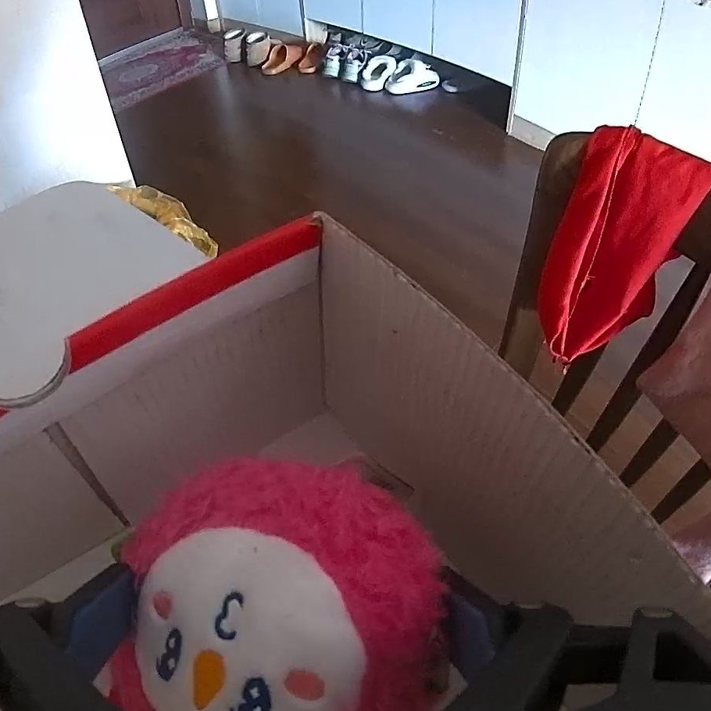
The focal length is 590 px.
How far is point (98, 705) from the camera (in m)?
0.066
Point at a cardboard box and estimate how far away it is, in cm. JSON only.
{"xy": [298, 344], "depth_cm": 19.8}
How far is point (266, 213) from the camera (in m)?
1.457
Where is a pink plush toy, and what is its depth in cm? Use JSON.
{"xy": [289, 605], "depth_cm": 10.7}
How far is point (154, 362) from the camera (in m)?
0.164
